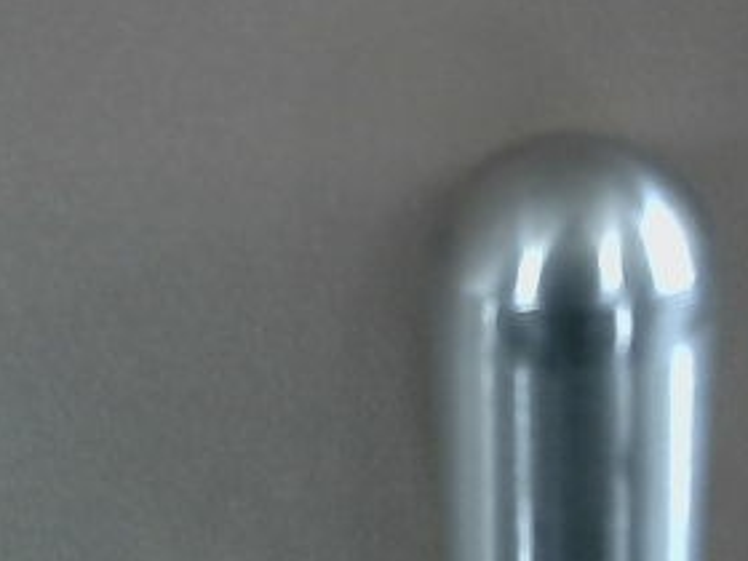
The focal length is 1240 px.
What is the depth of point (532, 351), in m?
0.114
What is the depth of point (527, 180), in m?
0.112
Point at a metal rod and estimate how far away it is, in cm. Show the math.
Pixel: (575, 289)
Edge pixels: (447, 479), (701, 479)
Apparent span = 701 - 447 = 254 px
Physical span ≈ 2.5 cm
Depth = focal length * physical span / apparent span = 1240 * 2.5 / 254 = 12.2 cm
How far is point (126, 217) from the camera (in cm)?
11.6
